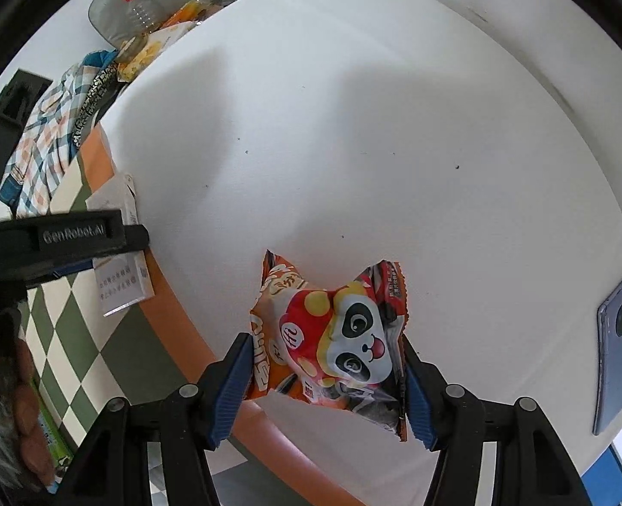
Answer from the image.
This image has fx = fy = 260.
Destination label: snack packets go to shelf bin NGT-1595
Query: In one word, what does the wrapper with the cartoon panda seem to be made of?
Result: Plastic
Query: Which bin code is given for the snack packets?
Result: NGT-1595
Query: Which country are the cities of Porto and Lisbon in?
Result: Porto and Lisbon are both in Portugal.
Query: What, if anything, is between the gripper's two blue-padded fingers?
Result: A shiny snack packet with a cartoon panda on it is between the fingers.
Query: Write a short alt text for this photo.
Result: Gripper reaching around a panda-themed packet on a white surface
Query: What's the distance from my viewpoint to the spot at (291, 185), in centimeters?
Result: 16.3
